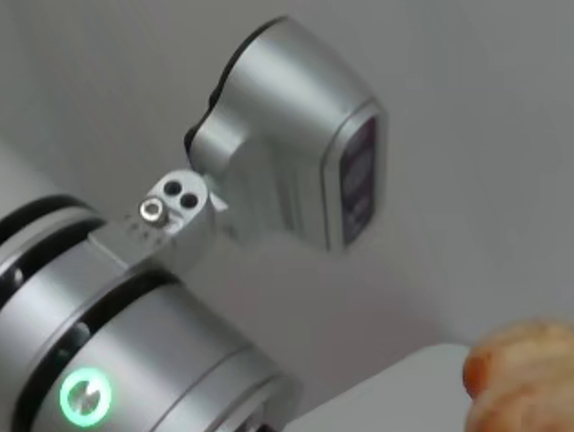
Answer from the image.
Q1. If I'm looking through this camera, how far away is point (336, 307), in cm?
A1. 90.1 centimetres.

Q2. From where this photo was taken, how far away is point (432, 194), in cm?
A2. 72.3 centimetres.

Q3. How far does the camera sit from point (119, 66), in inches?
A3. 41.8 inches.

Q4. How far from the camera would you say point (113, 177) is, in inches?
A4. 46.5 inches.

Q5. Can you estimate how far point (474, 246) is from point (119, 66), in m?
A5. 0.478 metres.

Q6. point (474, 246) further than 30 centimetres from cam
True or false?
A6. True.

